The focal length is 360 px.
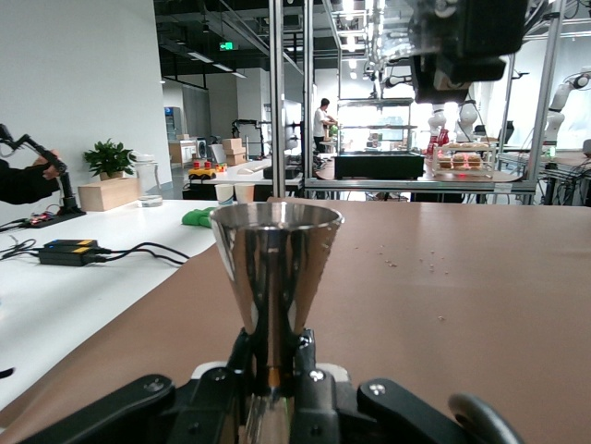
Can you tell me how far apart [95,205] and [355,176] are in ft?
4.247

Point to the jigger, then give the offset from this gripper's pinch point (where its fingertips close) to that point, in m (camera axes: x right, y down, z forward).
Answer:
(275, 264), offset (0.003, -0.051, -0.056)

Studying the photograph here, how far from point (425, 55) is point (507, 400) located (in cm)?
34.1

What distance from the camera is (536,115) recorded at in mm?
1752

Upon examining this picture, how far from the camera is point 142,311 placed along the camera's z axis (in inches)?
21.54

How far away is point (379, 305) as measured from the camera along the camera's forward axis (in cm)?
55.7

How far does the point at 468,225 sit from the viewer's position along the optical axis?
1.013 meters

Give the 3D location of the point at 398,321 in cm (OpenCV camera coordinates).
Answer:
(14.4, 13.6, 51.2)

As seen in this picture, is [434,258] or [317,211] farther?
[434,258]

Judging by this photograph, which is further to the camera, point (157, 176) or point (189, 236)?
point (157, 176)

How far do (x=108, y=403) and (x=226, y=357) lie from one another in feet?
1.152

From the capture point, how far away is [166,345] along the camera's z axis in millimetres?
459

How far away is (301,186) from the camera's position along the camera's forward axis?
1.997 m

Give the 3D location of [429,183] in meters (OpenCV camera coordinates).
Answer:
(0.693, -0.224, 1.883)

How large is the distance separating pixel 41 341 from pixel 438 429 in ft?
1.819

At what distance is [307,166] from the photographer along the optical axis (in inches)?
83.45

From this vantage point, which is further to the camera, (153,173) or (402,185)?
(402,185)

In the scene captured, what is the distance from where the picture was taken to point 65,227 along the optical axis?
1085 mm
